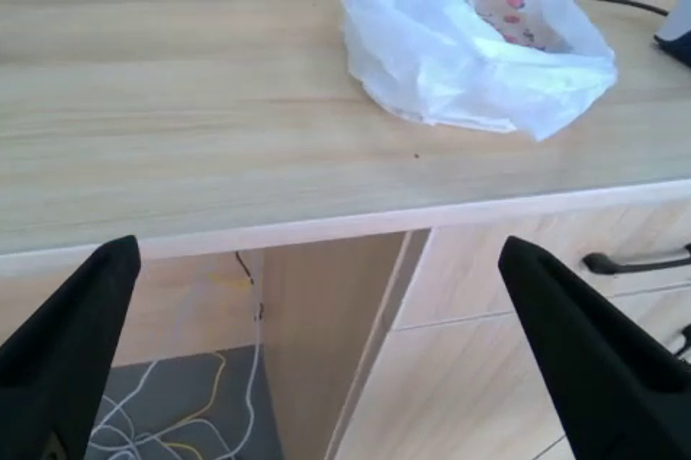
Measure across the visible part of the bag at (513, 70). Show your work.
True size: about 18.7 cm
Endpoints: (350, 70), (616, 70)
Size in pixels = 616 - 350 = 266 px
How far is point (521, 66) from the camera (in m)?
0.293
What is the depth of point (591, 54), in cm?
38.8
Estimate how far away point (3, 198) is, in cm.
28.2
